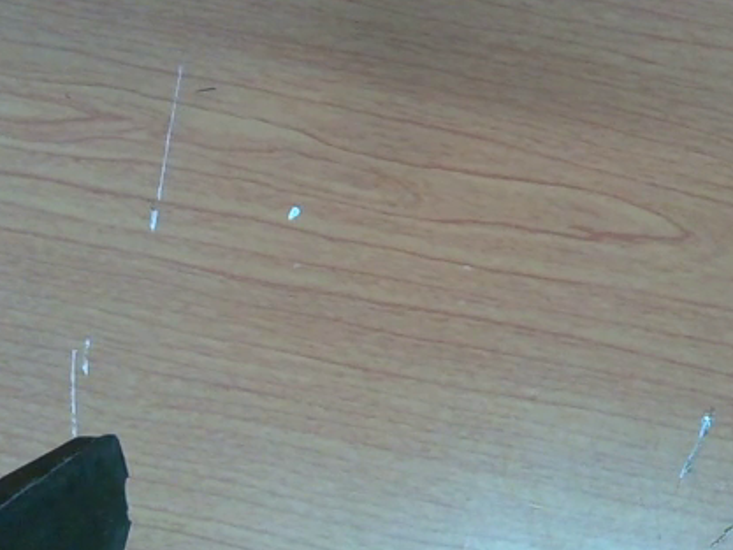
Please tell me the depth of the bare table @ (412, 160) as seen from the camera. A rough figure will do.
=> 19 centimetres
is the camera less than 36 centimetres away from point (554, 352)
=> Yes
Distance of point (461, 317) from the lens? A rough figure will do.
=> 19 centimetres
